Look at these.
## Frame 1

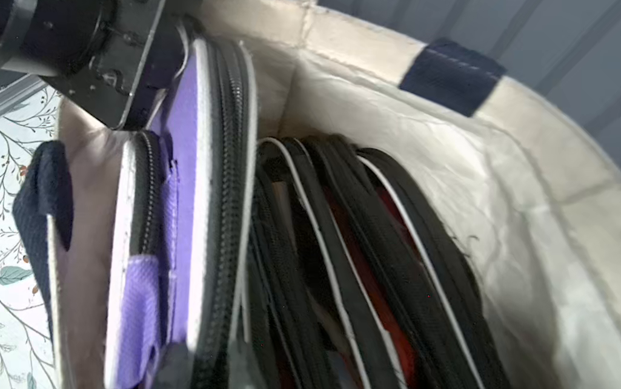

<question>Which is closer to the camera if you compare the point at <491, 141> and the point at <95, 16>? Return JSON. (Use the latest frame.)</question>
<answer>{"result": "point at <95, 16>"}</answer>
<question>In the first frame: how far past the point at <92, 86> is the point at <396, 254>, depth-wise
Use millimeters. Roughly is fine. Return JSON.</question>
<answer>{"result_mm": 93}</answer>
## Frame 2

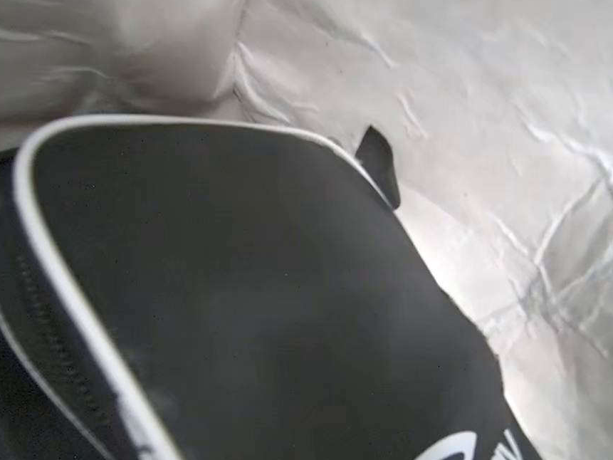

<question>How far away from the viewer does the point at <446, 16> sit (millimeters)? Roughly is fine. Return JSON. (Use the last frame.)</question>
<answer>{"result_mm": 192}</answer>
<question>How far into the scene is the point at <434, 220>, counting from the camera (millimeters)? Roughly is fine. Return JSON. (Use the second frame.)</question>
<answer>{"result_mm": 234}</answer>
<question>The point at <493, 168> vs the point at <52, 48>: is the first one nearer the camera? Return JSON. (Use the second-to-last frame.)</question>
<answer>{"result": false}</answer>
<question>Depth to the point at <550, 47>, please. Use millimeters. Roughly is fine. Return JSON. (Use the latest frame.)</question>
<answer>{"result_mm": 171}</answer>
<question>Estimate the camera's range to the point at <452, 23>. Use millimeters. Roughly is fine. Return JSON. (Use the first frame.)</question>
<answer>{"result_mm": 488}</answer>
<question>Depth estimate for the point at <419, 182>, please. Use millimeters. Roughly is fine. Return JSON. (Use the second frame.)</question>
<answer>{"result_mm": 233}</answer>
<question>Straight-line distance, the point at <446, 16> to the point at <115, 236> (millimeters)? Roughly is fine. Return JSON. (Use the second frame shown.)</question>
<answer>{"result_mm": 155}</answer>
